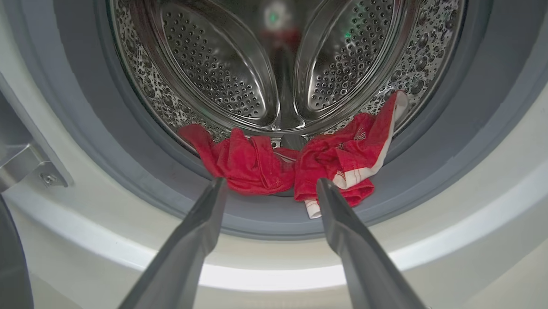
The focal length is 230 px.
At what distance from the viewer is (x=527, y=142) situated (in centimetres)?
15.4

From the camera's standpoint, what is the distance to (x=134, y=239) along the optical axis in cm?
20.8

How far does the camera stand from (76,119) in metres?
0.15

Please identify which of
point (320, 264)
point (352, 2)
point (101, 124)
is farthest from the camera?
point (352, 2)

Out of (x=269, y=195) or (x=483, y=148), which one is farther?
(x=269, y=195)

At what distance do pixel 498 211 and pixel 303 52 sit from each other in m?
0.39

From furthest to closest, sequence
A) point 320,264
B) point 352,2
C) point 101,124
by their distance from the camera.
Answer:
point 352,2 → point 320,264 → point 101,124

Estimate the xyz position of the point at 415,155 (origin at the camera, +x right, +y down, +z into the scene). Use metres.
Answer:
(0.132, 0.001, 0.213)

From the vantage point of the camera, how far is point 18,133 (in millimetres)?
153

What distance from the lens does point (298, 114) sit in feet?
1.75

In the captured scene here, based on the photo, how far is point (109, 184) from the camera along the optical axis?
0.18m

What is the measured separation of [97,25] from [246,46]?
0.31 m

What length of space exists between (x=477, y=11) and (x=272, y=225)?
9.18 inches

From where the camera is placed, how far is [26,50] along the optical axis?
0.407 ft

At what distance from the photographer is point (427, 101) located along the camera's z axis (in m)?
0.22

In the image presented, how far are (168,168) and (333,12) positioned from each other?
0.40m

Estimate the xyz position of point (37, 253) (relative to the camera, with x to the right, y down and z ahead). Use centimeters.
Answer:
(-22.1, 9.1, 20.0)

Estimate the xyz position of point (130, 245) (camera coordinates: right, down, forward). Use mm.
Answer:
(-133, 84, 207)

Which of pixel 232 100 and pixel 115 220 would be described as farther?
pixel 232 100

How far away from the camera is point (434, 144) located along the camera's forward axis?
19.7 centimetres

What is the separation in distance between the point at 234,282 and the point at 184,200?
0.362ft

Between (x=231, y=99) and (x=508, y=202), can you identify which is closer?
(x=508, y=202)

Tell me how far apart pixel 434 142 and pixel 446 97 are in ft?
0.14
